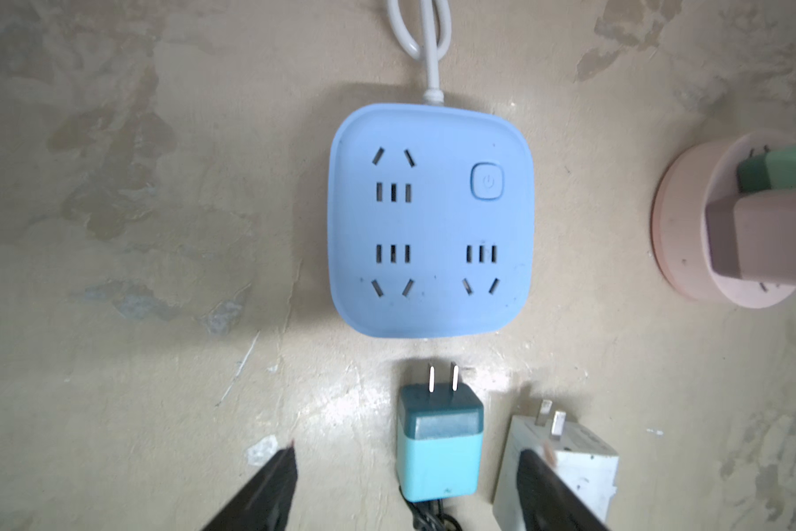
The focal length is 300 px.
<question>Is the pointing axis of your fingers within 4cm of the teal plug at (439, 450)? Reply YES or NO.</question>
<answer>NO</answer>
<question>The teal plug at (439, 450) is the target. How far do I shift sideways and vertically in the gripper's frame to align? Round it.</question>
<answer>Move 1cm to the right and 6cm down.</answer>
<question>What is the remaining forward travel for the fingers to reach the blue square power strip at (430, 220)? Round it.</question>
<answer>Close to 6cm.</answer>
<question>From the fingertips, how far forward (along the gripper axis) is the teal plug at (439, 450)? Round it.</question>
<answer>Estimated 3cm.</answer>
